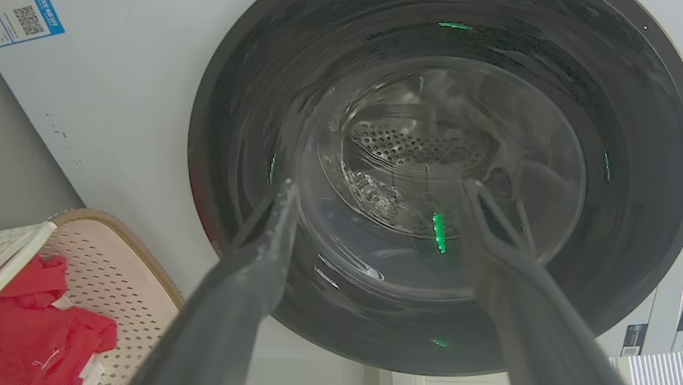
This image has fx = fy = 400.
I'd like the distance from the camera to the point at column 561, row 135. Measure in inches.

Approximately 14 in.

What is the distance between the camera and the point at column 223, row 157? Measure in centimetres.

About 43 cm.

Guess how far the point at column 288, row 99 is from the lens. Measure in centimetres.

It's roughly 38 cm from the lens.

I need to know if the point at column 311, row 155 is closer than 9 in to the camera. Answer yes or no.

No

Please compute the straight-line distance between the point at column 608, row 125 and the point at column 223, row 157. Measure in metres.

It comes to 0.37 m.

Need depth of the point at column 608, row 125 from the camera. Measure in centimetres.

Approximately 32 cm.

